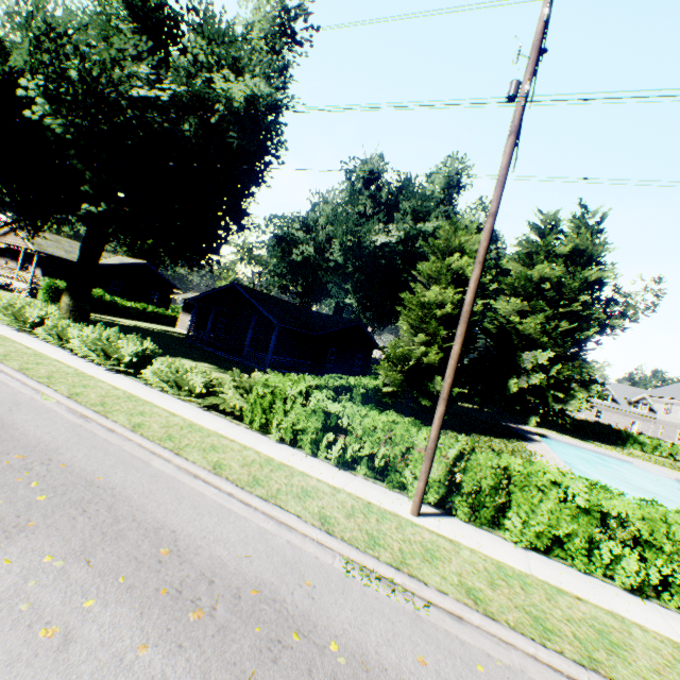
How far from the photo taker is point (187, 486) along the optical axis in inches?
257

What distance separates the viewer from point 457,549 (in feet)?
21.6

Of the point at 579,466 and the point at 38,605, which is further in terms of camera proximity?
the point at 579,466

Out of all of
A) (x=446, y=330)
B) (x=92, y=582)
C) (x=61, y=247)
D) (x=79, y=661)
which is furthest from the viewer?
(x=61, y=247)

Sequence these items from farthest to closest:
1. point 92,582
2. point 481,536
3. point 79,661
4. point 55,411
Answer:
1. point 55,411
2. point 481,536
3. point 92,582
4. point 79,661

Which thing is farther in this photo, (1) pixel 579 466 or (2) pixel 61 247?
(2) pixel 61 247

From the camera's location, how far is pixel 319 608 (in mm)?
4418

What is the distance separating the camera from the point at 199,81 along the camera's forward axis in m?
17.1

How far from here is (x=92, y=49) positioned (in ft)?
64.8

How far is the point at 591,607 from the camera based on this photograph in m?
5.84

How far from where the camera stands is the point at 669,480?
26125 millimetres

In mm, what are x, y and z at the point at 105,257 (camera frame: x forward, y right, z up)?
(39688, -27347, 9612)

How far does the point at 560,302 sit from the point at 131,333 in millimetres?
41456

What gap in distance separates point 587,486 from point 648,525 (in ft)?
3.70

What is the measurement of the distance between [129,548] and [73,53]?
57.3 feet

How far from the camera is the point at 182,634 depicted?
358cm

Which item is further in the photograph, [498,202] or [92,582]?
[498,202]

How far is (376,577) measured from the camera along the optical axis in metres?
5.28

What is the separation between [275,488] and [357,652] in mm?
3595

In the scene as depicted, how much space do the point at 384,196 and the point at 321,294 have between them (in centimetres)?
1518

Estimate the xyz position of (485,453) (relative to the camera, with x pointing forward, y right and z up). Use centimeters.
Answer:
(792, 338, -264)

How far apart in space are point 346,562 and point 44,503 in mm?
4644

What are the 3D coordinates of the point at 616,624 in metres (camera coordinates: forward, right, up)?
(5.55, 4.52, -4.64)
